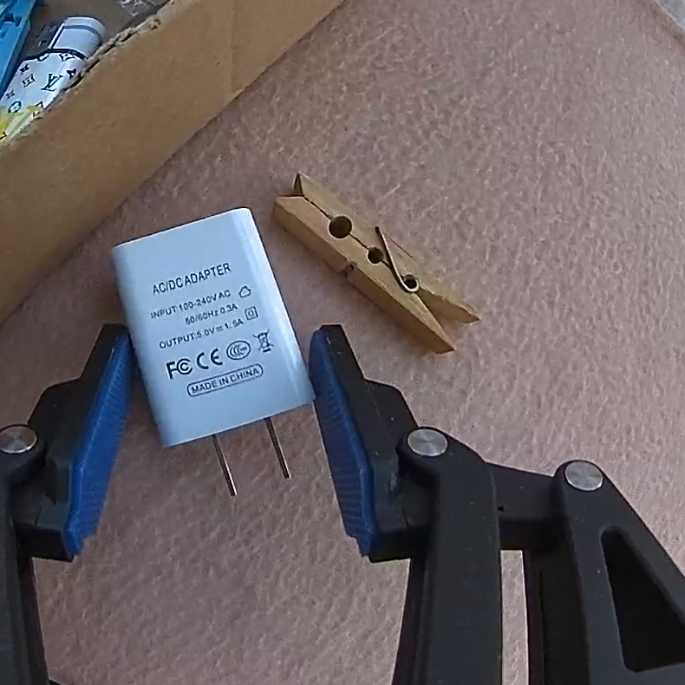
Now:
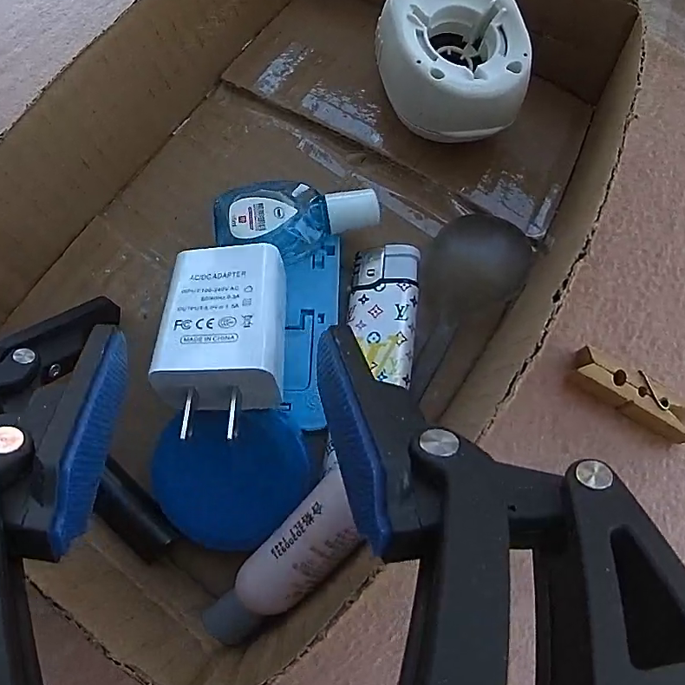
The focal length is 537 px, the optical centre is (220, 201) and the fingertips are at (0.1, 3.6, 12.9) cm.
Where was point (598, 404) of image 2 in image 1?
[313, 260]
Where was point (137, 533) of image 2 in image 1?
out of view
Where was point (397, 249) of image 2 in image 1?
[78, 21]
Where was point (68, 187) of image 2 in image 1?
out of view
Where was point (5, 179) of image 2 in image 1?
out of view
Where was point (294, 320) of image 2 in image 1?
out of view
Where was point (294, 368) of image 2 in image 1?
out of view
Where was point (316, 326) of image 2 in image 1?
out of view
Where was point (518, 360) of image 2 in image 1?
[109, 108]
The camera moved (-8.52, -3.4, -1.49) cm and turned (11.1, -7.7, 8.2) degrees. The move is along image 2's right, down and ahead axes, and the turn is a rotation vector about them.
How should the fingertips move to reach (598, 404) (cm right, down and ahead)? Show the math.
Match in image 1: (313, 260)
Lens distortion: too large to triangulate
Estimated depth ≈ 14.2 cm
Right of the camera ≈ 13.1 cm
Down from the camera ≈ 7.0 cm
From the fingertips = (right, down, depth) - fingertips = (13.1, 7.0, 14.2) - (0.1, 3.6, 12.9) = (13.0, 3.4, 1.3) cm
Between the fingers? no
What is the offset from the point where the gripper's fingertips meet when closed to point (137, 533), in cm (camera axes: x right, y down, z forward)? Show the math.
Match in image 1: out of view, so can't triangulate
Estimated depth ≈ 14.3 cm
Right of the camera ≈ -2.6 cm
Down from the camera ≈ 10.4 cm
From the fingertips = (right, down, depth) - fingertips = (-2.6, 10.4, 14.3) - (0.1, 3.6, 12.9) = (-2.7, 6.8, 1.4) cm
Between the fingers? no
